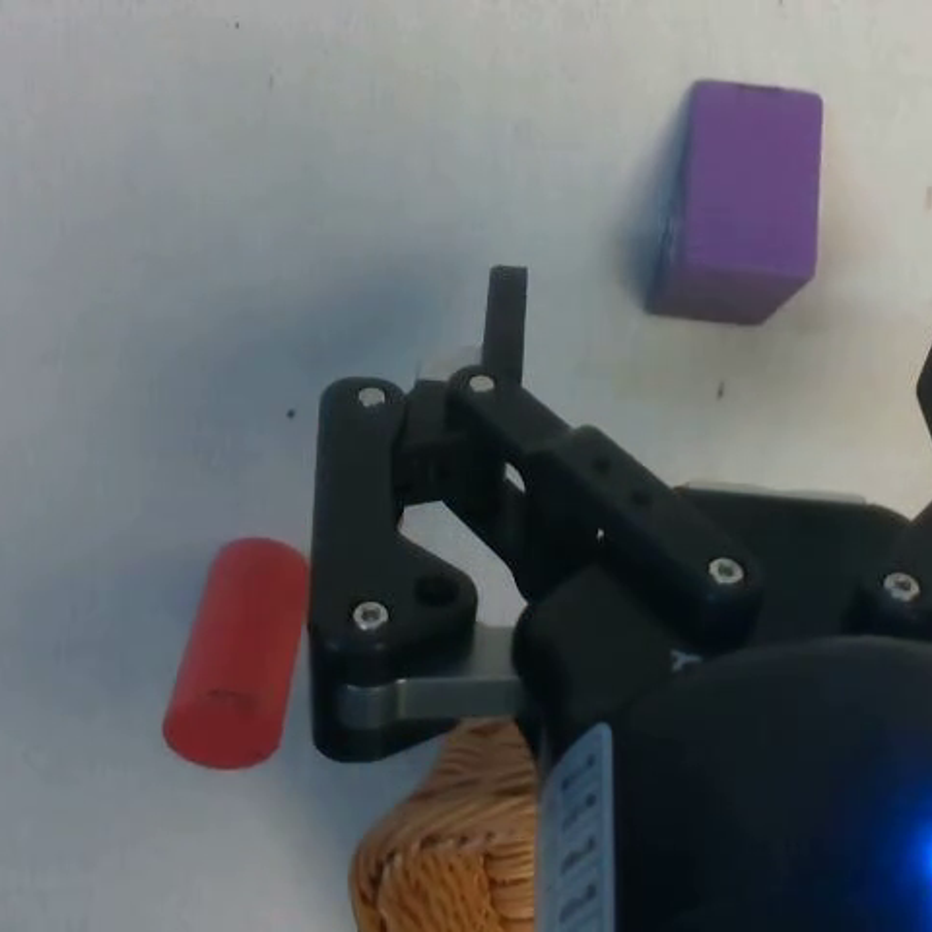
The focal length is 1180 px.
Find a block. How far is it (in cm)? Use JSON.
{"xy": [734, 200], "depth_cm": 24.9}
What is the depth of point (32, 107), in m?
0.260
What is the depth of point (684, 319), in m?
0.292
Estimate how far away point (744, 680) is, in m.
0.117
